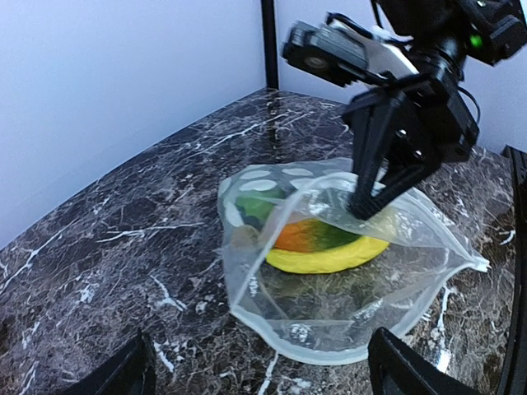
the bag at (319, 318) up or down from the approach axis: down
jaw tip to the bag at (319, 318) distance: 201 mm
